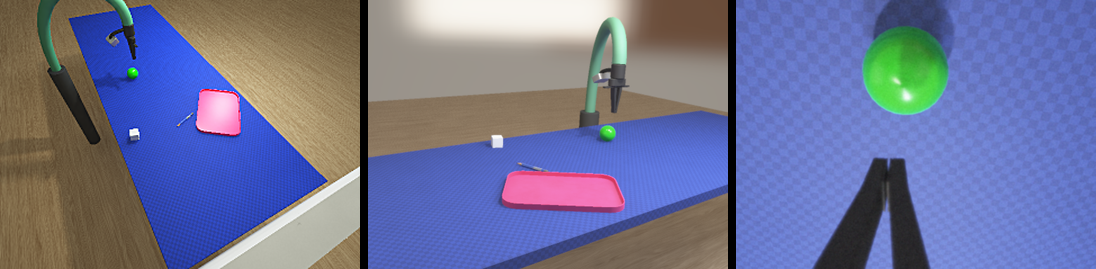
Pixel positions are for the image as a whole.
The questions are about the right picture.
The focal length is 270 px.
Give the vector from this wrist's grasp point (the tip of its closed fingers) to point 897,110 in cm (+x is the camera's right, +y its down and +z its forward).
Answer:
(0.0, -3.2, 5.0)

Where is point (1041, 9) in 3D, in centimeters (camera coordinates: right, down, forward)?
(8.6, -8.6, 18.5)

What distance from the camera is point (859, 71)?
0.21 m

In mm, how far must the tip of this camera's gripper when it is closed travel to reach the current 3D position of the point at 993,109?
133

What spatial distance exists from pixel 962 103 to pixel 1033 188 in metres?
0.12

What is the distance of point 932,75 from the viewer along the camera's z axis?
0.518 feet

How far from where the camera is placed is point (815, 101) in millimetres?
222

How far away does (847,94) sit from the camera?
21.9cm

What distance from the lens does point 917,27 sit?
0.19m

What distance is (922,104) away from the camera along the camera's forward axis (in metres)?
0.17

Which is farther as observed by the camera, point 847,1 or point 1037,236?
point 1037,236

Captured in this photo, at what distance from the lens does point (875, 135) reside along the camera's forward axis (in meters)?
0.24

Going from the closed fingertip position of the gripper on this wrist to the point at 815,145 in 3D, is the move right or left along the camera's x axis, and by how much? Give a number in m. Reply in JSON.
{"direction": "left", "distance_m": 0.079}

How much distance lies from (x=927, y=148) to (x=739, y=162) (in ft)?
0.58

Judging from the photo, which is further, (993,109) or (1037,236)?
(1037,236)

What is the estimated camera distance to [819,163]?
0.25m

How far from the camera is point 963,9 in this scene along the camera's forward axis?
18.6 cm

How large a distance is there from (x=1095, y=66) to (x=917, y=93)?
0.14 m

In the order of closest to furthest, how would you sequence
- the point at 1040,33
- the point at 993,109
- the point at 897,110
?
the point at 897,110 < the point at 1040,33 < the point at 993,109

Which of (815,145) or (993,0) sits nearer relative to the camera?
(993,0)

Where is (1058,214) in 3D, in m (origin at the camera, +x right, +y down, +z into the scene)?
(0.146, 0.083, 0.277)

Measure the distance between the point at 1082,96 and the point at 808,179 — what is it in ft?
0.83

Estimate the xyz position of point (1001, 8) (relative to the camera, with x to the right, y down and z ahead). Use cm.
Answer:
(5.9, -8.7, 18.5)

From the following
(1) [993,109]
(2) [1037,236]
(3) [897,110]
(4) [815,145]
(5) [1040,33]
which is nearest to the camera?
(3) [897,110]

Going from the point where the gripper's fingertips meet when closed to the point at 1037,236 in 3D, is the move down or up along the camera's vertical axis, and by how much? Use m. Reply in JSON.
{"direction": "down", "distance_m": 0.095}

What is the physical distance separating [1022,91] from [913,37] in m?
0.11

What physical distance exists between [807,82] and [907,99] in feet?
0.33
